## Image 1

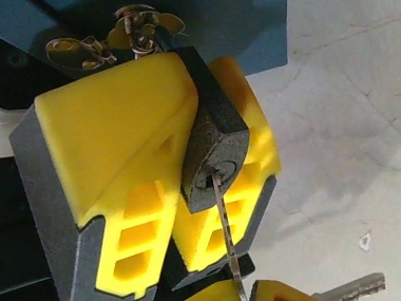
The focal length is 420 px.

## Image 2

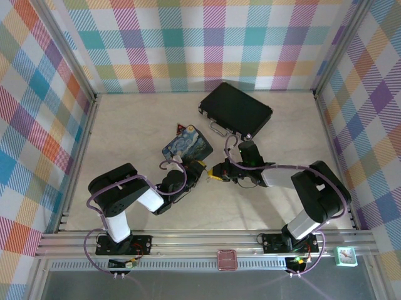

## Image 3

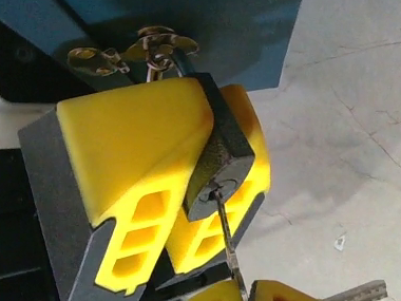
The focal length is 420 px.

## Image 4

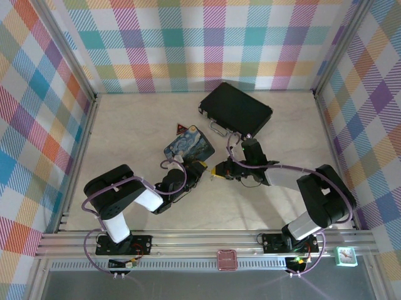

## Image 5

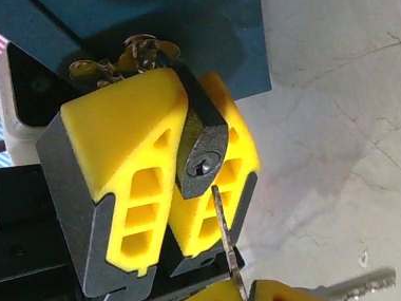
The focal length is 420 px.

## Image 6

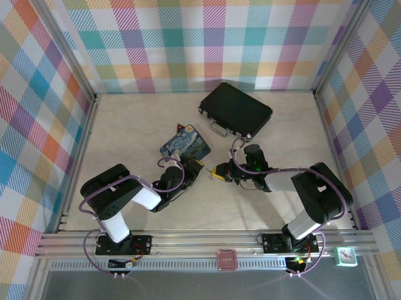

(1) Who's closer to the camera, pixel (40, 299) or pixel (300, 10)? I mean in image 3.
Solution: pixel (40, 299)
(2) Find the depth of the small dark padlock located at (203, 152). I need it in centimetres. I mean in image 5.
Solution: 12.1 cm
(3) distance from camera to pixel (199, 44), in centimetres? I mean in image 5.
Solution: 15.8 cm
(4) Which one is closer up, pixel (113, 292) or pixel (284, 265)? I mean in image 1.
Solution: pixel (113, 292)
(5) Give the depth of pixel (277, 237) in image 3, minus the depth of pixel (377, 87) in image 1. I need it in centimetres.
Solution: 8.9 cm
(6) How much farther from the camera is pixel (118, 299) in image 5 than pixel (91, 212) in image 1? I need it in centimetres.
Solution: 6.0 cm
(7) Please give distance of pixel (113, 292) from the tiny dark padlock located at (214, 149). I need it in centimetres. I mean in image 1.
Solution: 4.8 cm
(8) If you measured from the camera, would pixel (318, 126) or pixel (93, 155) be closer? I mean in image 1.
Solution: pixel (93, 155)
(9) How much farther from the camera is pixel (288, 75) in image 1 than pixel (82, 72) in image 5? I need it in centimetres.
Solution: 4.8 cm
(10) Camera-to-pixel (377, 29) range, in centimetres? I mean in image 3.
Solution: 14.9 cm
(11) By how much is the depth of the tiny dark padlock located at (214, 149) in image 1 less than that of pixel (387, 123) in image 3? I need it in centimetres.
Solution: 5.7 cm
